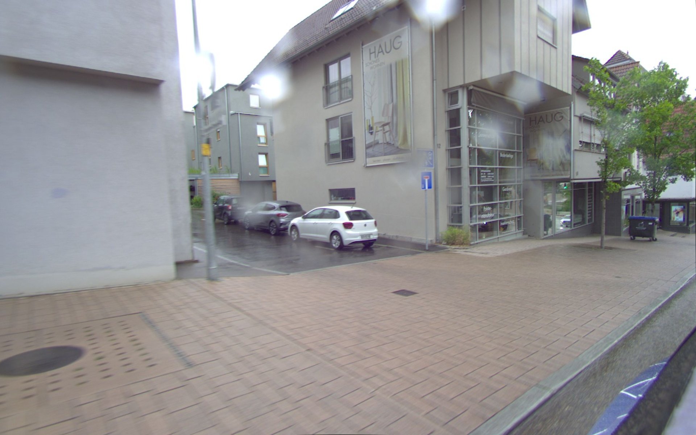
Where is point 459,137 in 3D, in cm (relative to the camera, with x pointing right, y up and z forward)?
(469, 297, 1455)

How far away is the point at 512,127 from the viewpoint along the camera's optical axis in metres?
18.0

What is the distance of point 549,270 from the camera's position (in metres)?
8.88

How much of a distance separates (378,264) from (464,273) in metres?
2.15

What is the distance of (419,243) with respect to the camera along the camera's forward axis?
44.3ft

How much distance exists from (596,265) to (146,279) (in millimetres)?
11118

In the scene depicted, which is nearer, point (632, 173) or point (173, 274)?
point (173, 274)

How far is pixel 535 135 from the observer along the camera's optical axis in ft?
56.4

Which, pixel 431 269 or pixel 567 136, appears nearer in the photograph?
pixel 431 269

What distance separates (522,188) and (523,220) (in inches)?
75.2

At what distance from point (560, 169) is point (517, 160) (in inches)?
82.9

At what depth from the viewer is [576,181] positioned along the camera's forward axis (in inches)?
791

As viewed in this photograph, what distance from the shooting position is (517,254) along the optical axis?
11.7m

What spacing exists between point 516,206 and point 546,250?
13.8 ft

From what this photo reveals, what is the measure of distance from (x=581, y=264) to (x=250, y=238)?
37.7 feet

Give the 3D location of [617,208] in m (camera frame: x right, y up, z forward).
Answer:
(17.05, 0.31, 22.35)

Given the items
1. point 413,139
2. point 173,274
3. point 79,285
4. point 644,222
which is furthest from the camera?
point 644,222

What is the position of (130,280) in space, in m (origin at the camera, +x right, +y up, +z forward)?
(-3.69, -1.12, 6.23)

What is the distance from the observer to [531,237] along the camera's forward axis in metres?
16.7

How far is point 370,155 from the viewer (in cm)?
1579

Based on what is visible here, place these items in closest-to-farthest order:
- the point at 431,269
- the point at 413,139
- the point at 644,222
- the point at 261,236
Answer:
the point at 431,269 < the point at 413,139 < the point at 261,236 < the point at 644,222

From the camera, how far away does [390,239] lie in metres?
14.6

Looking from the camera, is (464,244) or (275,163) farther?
(275,163)
